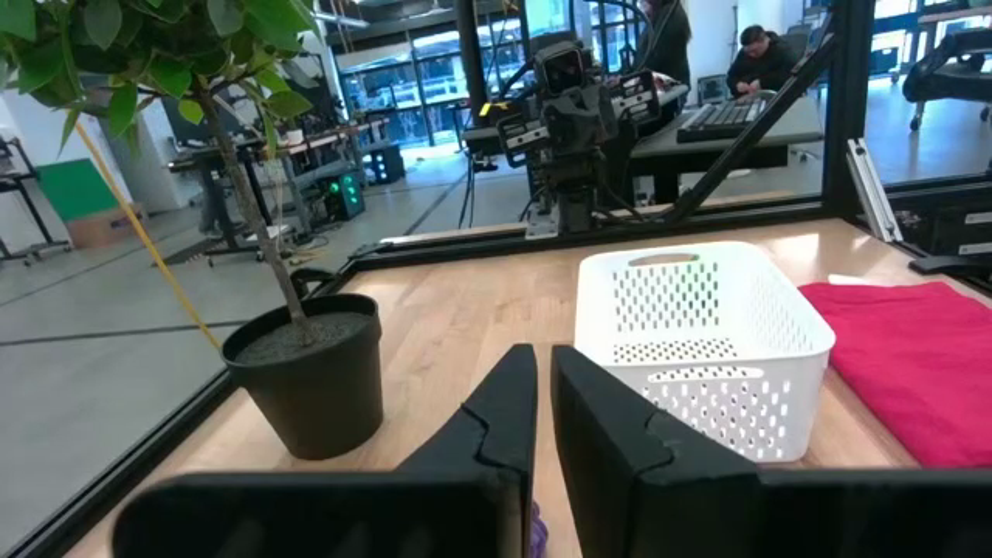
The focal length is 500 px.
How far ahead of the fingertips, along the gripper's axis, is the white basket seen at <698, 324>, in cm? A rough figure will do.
33cm
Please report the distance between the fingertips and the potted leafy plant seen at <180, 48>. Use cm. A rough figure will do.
27cm
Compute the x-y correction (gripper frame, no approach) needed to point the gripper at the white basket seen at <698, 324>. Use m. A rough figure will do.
right: 0.17m, down: 0.14m
